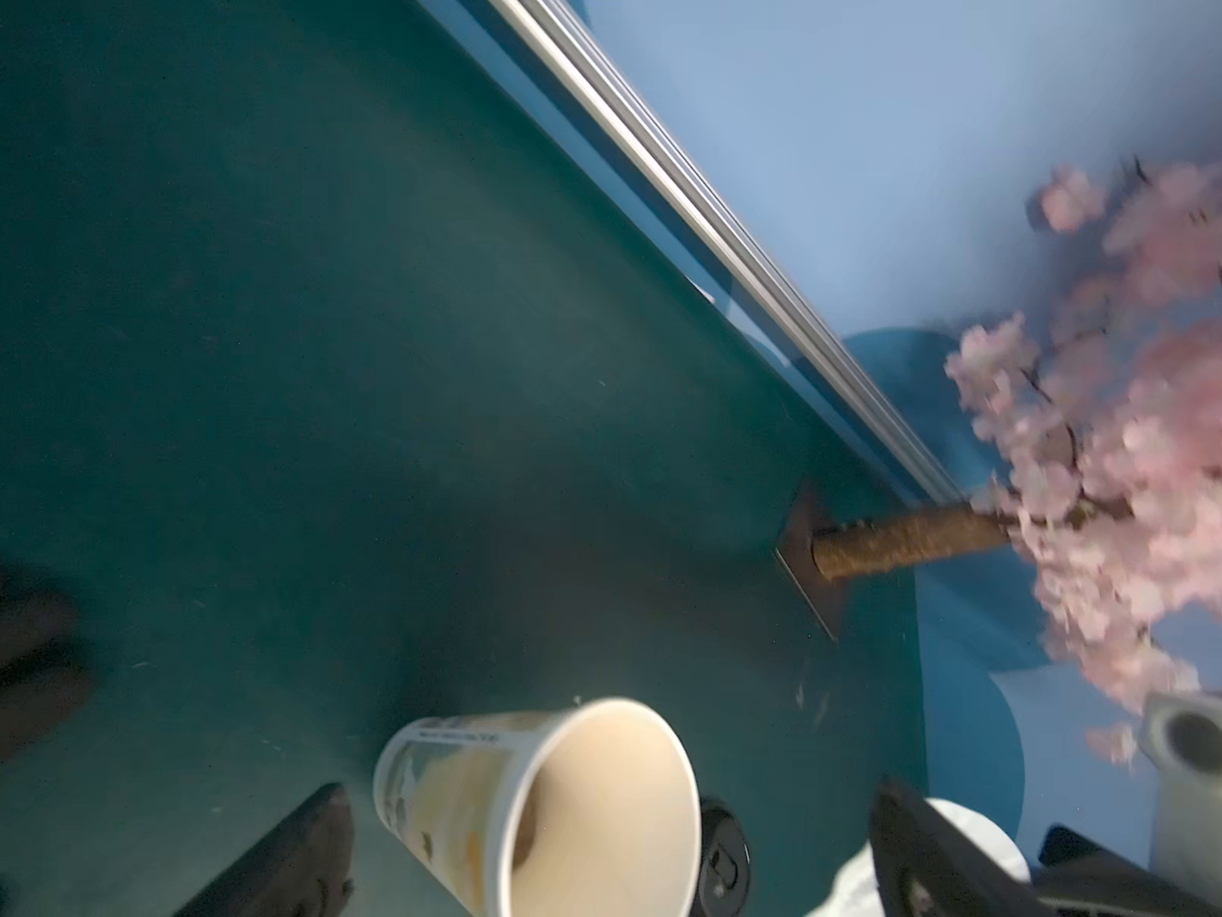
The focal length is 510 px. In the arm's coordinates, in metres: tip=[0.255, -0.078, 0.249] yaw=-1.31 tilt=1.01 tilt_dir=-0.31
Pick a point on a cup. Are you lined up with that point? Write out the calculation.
Cup: at (516, 804)
Where the gripper would land if lowered straight down: (312, 701)
Gap right in the image ≈ 0.025 m
Gap up in the image ≈ -0.020 m
Image right, in the arm's axes = (cos(yaw), sin(yaw)) = (cos(-1.31), sin(-1.31)) = (0.258, -0.966)
Image up, in the arm's axes = (-sin(yaw), cos(yaw)) = (0.966, 0.258)
Move = gap right * image right + gap up * image up = 0.025 * (0.258, -0.966) + (-0.020) * (0.966, 0.258) = (-0.013, -0.029) m
New position = tip + move = (0.255, -0.078) + (-0.013, -0.029) = (0.242, -0.107) m
Length of the move = sqrt((-0.013)^2 + (-0.029)^2) = 0.032 m
Lined up (within 0.02 m)? 0.032 >= 0.02, so no
